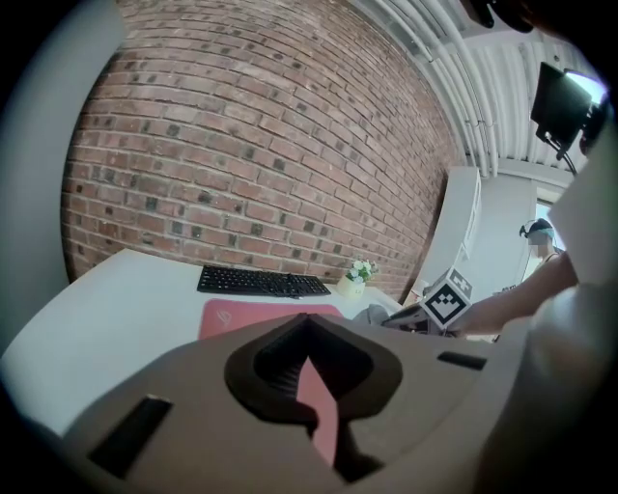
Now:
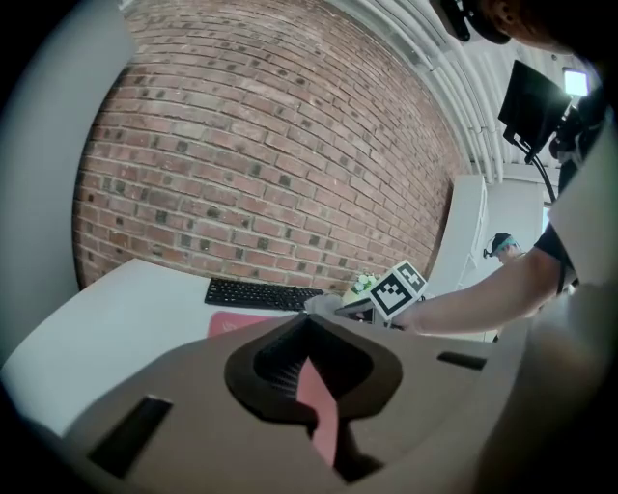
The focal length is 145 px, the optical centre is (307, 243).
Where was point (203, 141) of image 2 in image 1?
[195, 124]
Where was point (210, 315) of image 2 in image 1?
[204, 303]
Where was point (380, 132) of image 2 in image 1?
[377, 119]
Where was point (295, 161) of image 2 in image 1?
[290, 145]
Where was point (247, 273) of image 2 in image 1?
[241, 260]
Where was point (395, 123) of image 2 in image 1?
[392, 110]
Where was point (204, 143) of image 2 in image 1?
[196, 126]
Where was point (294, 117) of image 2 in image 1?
[289, 100]
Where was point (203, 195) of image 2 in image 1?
[194, 180]
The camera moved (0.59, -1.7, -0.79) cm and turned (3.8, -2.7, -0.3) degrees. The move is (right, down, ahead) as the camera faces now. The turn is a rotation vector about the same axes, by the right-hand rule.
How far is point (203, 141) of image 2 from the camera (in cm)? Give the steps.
Match in image 1: (195, 124)
Lens distortion: too large to triangulate
Depth by eye ≈ 34.2 cm
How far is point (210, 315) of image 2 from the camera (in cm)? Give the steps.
Match in image 1: (204, 303)
Lens distortion: too large to triangulate
Depth by eye ≈ 29.5 cm
